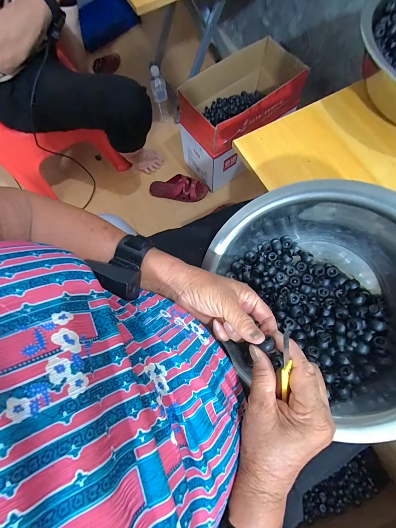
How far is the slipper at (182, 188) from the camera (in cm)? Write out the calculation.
Edge pixels: (151, 183), (207, 192)
Actual size across the line of sight ~ 23.6 cm
Apparent size = sqrt((207 - 151)**2 + (192 - 183)**2) = 57 px
Focal length ~ 230 px
Depth = focal length * actual size / apparent size = 230 * 23.6 / 57 = 95.2 cm
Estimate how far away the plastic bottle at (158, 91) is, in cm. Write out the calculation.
Edge pixels: (154, 63), (164, 120)
Actual size across the line of sight ~ 25.1 cm
Apparent size = sqrt((164 - 154)**2 + (120 - 63)**2) = 58 px
Depth = focal length * actual size / apparent size = 230 * 25.1 / 58 = 99.5 cm
